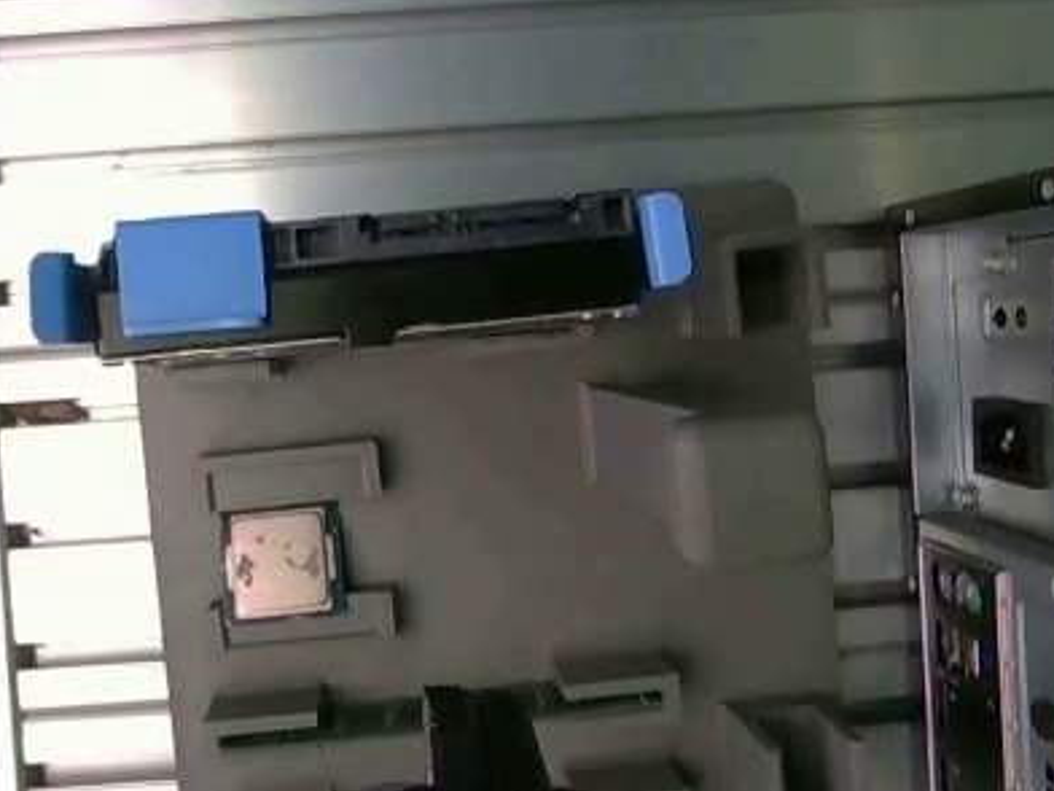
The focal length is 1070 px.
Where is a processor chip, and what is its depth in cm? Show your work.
Location: (280, 552)
Edges: (227, 569), (334, 559)
Size in pixels = √((334 - 227)² + (569 - 559)²) = 107 px
Physical size ≈ 3.4 cm
Depth = focal length × physical size / size in pixels = 1070 × 3.4 / 107 = 34.0 cm
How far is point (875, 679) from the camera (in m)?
0.35
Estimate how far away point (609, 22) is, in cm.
34.9
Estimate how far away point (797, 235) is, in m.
0.31
